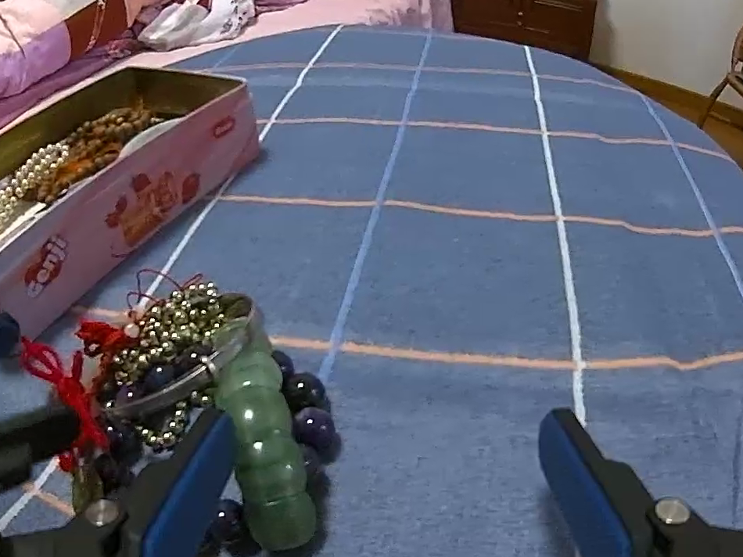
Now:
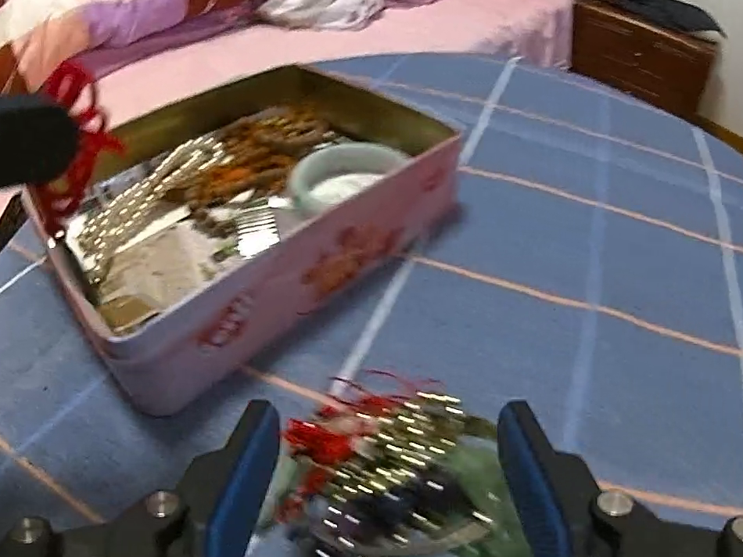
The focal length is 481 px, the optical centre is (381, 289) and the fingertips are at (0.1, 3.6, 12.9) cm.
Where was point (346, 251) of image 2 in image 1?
[143, 196]
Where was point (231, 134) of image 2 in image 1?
[78, 138]
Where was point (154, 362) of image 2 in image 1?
out of view
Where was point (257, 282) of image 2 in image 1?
[62, 228]
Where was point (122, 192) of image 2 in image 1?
out of view
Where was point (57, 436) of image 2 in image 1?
out of view
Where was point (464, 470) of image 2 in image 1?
[218, 339]
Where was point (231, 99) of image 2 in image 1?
[76, 108]
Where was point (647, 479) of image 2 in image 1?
[434, 340]
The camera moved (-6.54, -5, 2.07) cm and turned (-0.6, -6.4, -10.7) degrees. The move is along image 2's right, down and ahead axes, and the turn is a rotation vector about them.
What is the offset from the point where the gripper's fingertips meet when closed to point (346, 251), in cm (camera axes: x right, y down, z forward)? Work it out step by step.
In image 1: (143, 196)
Lens distortion: too large to triangulate
Depth by eye ≈ 20.2 cm
Right of the camera = (x - centre x) * depth / focal length = (346 - 381) * 20.2 / 481 = -1.5 cm
Down from the camera = (y - centre y) * depth / focal length = (251 - 289) * 20.2 / 481 = -1.6 cm
From the fingertips = (right, down, depth) - fingertips = (-1.5, -1.6, 20.2) - (0.1, 3.6, 12.9) = (-1.6, -5.2, 7.3) cm
Between the fingers? no
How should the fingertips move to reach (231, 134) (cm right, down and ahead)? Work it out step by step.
In image 1: (78, 138)
Lens distortion: too large to triangulate
Depth by eye ≈ 28.2 cm
Right of the camera ≈ -9.5 cm
Down from the camera ≈ -9.7 cm
From the fingertips = (right, down, depth) - fingertips = (-9.5, -9.7, 28.2) - (0.1, 3.6, 12.9) = (-9.6, -13.3, 15.3) cm
Between the fingers? no
